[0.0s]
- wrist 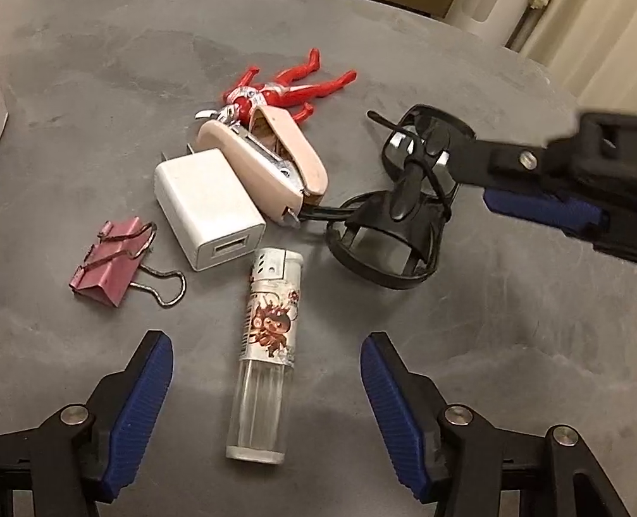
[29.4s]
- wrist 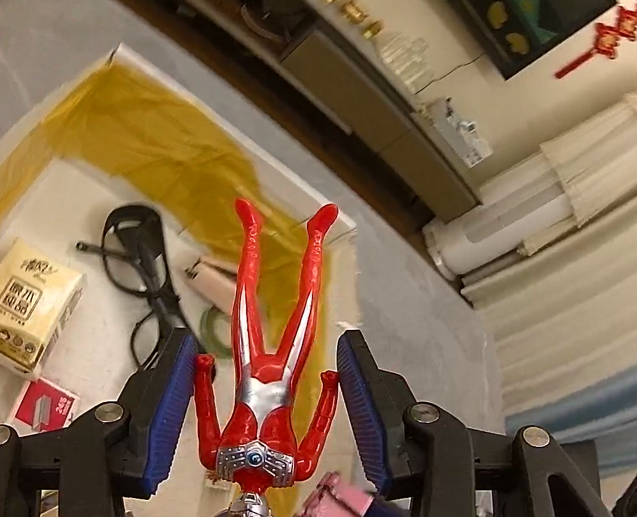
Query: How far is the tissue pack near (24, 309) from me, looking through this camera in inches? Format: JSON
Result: {"answer_in": 6.7}
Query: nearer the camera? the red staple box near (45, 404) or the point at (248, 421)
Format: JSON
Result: {"answer": "point at (248, 421)"}
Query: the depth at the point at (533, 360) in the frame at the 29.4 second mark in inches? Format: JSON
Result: {"answer_in": 68.4}
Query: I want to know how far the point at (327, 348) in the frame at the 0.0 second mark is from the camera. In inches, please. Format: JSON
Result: {"answer_in": 5.9}
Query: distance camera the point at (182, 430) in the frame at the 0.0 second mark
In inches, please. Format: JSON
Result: {"answer_in": 4.5}
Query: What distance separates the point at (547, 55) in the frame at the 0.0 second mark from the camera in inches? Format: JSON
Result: {"answer_in": 57.1}
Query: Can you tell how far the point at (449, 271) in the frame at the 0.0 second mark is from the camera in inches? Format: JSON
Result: {"answer_in": 7.6}
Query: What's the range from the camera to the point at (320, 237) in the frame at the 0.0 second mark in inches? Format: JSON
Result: {"answer_in": 7.0}
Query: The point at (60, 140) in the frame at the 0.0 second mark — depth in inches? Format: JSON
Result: {"answer_in": 6.2}
